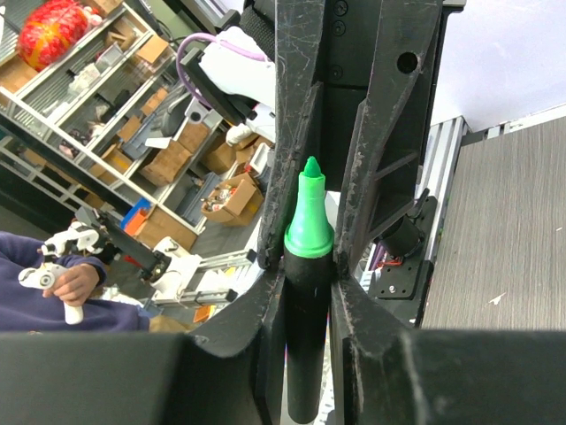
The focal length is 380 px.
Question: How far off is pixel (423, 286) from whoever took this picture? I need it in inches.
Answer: 21.9 in, roughly.

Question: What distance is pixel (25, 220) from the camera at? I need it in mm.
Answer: I'd estimate 4522 mm.

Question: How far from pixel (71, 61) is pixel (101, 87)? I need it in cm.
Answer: roughly 31.6 cm

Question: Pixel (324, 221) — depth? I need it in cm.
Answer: I'd estimate 11.4 cm.

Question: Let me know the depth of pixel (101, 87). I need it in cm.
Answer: Pixel (101, 87) sits about 385.5 cm away.

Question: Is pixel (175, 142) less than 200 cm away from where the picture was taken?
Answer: No

